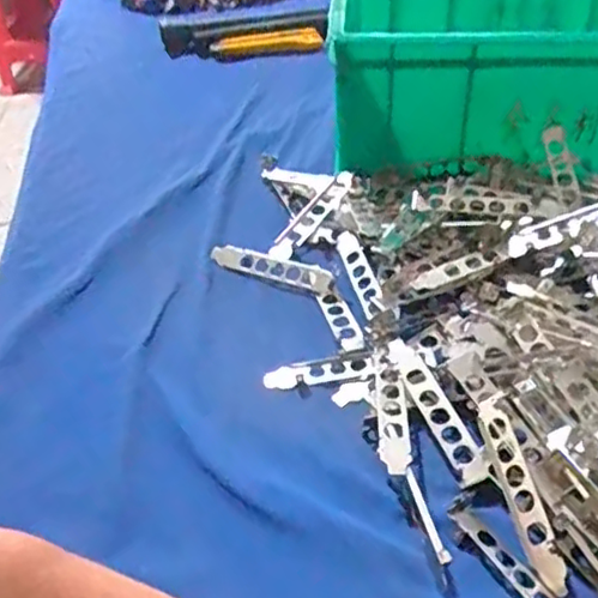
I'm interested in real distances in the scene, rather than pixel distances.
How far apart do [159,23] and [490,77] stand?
0.562 m

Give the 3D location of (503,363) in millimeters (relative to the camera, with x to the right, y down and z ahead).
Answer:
(137, 44, 485)

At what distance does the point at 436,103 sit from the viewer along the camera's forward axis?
66.1 centimetres

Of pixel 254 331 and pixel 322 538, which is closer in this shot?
pixel 322 538

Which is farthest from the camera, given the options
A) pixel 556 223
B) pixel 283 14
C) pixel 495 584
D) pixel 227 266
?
pixel 283 14

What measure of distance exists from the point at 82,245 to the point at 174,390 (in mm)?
207

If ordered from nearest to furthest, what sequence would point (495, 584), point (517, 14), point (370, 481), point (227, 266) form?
point (495, 584), point (370, 481), point (227, 266), point (517, 14)

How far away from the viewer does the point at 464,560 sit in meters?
0.403

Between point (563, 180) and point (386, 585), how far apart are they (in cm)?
37.9

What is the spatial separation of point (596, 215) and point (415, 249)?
0.457ft

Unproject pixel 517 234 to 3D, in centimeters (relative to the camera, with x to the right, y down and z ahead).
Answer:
(17.2, -5.0, 57.6)

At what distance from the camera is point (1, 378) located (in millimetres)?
540

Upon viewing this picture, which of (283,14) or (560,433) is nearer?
(560,433)

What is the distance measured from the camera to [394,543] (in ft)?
1.365

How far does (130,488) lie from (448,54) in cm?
43.6

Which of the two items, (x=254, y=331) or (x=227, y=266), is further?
(x=227, y=266)

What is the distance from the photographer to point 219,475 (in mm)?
460

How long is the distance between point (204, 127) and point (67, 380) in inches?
15.85

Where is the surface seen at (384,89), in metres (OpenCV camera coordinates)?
(0.075, -0.184, 0.654)

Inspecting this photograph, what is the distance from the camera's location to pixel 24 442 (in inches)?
19.28

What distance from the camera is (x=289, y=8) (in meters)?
1.050

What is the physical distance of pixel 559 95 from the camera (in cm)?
64.3

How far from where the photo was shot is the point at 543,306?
0.526m
